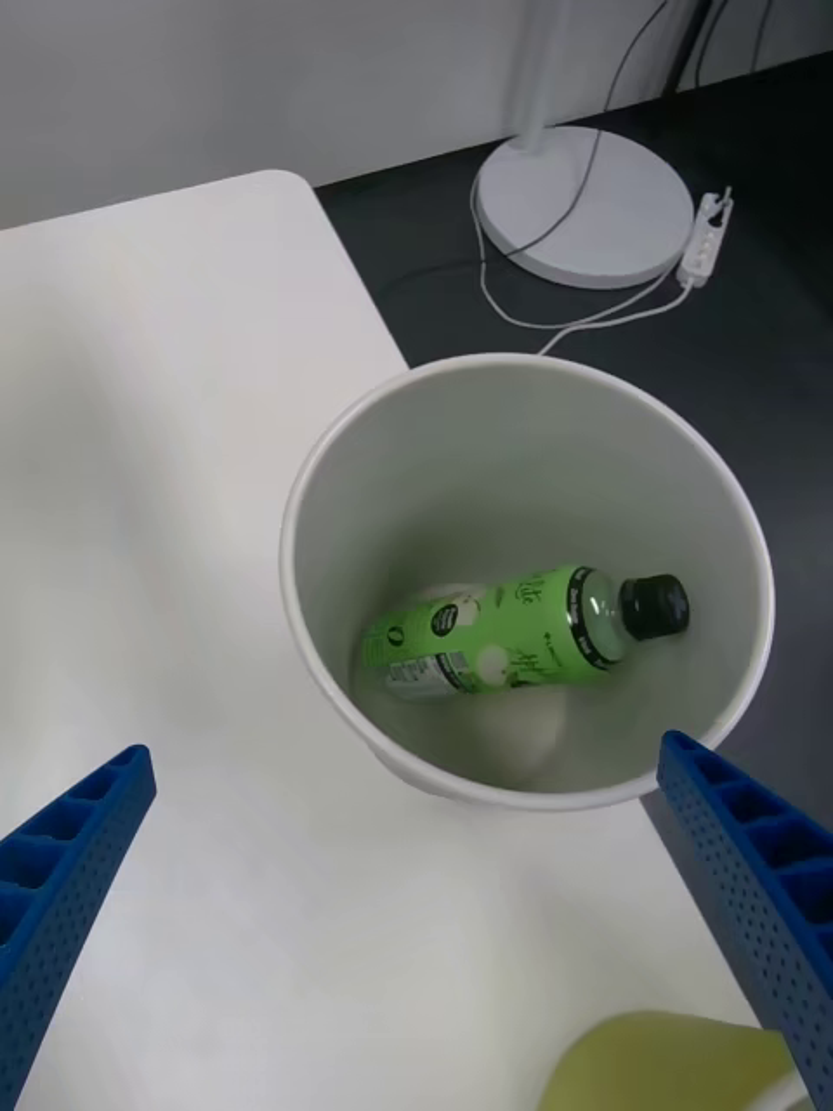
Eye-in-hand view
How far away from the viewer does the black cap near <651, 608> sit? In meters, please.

Roughly 0.326 meters

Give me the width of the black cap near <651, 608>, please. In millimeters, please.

Roughly 31 millimeters

